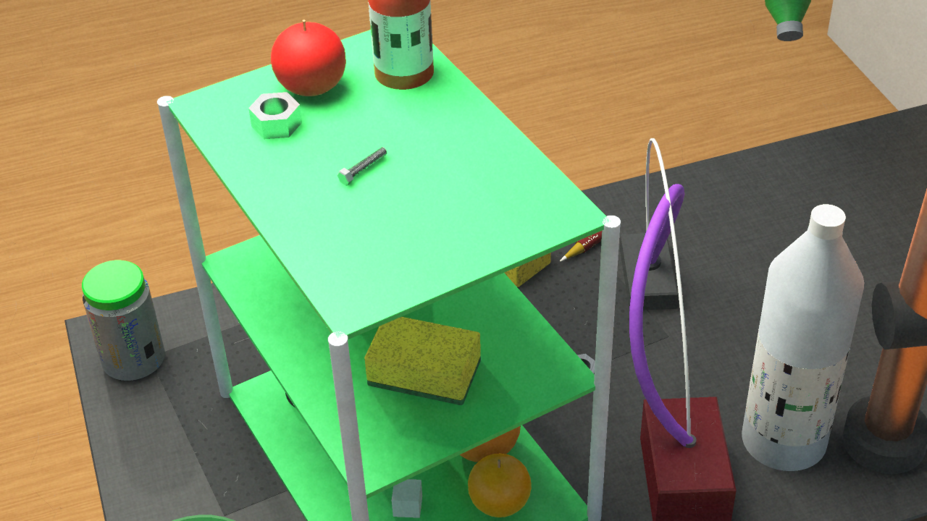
From this vantage point, how far off is the nut at 275,115?
(a) 673 centimeters
(b) 124 centimeters
(c) 383 centimeters
(d) 218 centimeters
(b)
How far back from the lens is the bottle at 802,346?
(a) 221 centimeters
(b) 82 centimeters
(c) 50 centimeters
(d) 135 centimeters
(d)
Can you tell how much farther the camera is from the jar at 122,320 than from the bolt at 360,166?
(a) 14 centimeters
(b) 31 centimeters
(b)
